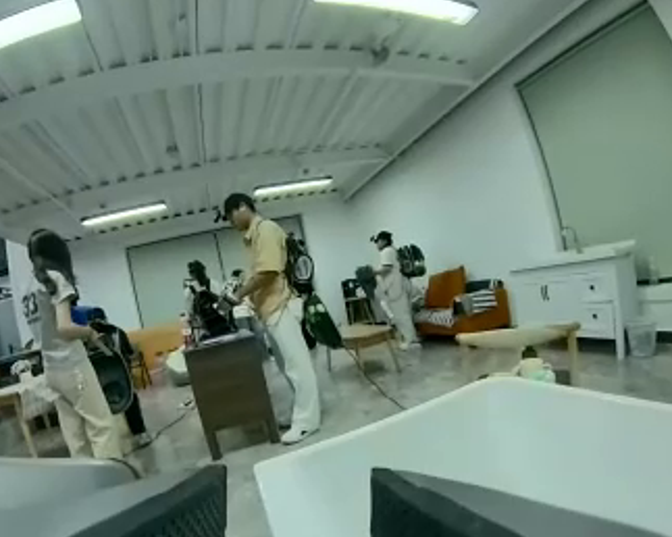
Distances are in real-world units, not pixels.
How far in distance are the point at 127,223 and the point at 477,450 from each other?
16.845 feet

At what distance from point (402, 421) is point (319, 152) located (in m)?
4.286

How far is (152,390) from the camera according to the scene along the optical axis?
401.8 centimetres

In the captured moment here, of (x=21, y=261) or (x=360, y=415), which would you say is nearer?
(x=360, y=415)

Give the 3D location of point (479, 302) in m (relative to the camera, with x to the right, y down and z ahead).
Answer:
(1.520, 0.333, 3.230)

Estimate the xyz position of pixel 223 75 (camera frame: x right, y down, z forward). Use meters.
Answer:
(-0.814, -1.509, 2.187)

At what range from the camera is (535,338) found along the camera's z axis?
85.2 centimetres

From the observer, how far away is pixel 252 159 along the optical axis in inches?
162.72

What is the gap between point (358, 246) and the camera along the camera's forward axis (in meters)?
5.440

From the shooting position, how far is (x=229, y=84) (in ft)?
8.527

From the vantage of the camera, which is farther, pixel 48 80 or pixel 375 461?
pixel 48 80

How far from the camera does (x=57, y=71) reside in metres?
1.615

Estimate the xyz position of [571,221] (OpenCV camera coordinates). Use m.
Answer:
(2.229, -0.495, 2.722)

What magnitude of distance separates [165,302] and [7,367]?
2.796 metres

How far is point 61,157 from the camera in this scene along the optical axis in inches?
99.40

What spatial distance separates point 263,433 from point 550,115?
12.385ft

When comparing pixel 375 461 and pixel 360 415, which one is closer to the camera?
pixel 375 461

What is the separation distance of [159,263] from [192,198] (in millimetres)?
1116

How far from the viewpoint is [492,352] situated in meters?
2.920

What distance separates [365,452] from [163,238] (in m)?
4.844

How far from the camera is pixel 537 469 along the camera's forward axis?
66.1 cm

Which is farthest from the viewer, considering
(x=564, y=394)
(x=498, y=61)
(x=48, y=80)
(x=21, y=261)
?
(x=21, y=261)

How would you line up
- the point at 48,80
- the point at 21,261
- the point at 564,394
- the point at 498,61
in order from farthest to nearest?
the point at 21,261, the point at 498,61, the point at 48,80, the point at 564,394
